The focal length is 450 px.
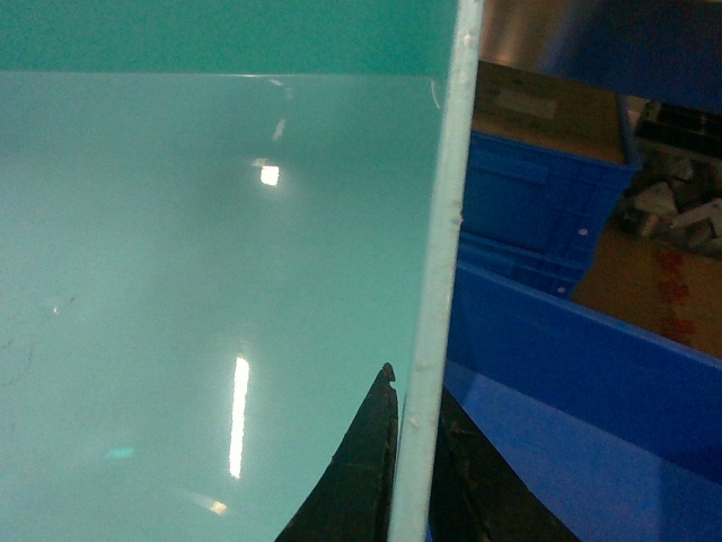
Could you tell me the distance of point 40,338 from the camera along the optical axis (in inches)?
6.97

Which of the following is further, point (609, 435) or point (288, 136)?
point (609, 435)

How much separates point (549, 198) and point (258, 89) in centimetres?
61.9

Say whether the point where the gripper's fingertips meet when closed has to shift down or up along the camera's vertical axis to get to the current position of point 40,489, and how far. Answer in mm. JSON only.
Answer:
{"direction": "down", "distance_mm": 52}

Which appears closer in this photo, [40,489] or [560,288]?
[40,489]

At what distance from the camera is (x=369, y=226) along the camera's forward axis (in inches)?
6.44

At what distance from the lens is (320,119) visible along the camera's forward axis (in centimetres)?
17.3

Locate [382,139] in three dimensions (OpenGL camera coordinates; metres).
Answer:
(0.005, 0.051, -0.165)

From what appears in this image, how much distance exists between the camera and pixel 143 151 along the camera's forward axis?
18.8 cm

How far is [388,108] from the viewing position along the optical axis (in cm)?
16.6

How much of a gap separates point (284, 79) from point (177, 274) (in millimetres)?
88

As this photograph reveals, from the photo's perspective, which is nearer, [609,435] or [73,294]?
[73,294]

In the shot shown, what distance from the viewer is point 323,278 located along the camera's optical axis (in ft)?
0.533

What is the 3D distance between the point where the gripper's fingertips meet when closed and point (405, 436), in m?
0.033

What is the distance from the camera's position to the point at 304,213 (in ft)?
0.559

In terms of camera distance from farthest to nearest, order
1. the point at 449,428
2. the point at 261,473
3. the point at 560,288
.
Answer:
the point at 560,288
the point at 261,473
the point at 449,428

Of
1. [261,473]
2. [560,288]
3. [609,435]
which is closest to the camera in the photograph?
[261,473]

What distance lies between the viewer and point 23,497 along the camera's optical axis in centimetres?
15.8

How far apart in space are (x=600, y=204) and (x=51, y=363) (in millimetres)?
720

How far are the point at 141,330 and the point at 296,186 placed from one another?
80mm

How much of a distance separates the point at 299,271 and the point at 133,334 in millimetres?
69

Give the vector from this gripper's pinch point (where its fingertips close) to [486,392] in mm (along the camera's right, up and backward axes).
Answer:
(151, -130, -514)

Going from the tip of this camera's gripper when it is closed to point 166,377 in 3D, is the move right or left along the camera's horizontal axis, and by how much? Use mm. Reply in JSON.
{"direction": "left", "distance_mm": 83}

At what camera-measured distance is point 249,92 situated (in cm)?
18.2

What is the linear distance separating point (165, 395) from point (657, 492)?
0.606 meters

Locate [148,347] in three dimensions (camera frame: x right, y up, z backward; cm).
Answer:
(-8.3, -2.5, -16.9)

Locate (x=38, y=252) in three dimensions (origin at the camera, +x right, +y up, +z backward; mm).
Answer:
(-137, 12, -187)
